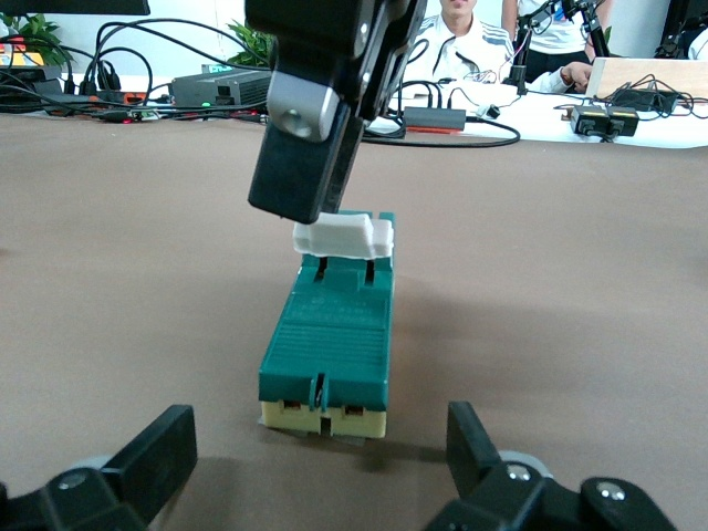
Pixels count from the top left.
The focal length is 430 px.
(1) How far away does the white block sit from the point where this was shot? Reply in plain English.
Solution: Maybe 17.8 cm.
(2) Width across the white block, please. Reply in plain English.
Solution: Maybe 1.9 cm.
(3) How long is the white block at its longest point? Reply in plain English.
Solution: It comes to about 4.3 cm.
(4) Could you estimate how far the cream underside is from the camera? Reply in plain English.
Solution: About 14.9 cm.
